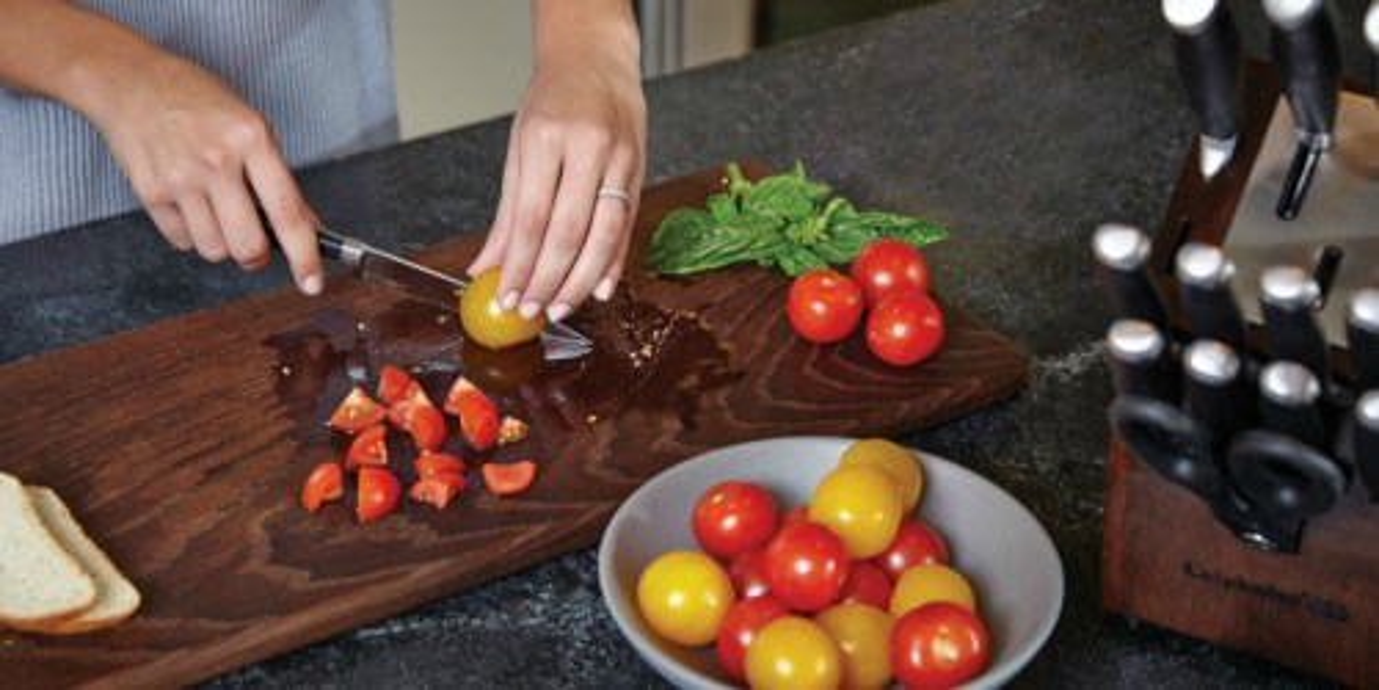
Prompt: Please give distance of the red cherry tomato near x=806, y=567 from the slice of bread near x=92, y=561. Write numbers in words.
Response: one foot

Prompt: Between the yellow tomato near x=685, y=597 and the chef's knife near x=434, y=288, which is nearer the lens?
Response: the yellow tomato

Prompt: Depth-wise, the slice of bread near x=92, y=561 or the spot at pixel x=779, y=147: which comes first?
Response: the slice of bread near x=92, y=561

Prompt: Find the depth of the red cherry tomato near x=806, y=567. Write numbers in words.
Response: four feet

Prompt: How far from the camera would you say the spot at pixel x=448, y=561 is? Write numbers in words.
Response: four feet

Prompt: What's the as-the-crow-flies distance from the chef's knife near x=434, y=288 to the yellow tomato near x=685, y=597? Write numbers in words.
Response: one foot

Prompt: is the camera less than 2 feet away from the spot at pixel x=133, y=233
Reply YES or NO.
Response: NO

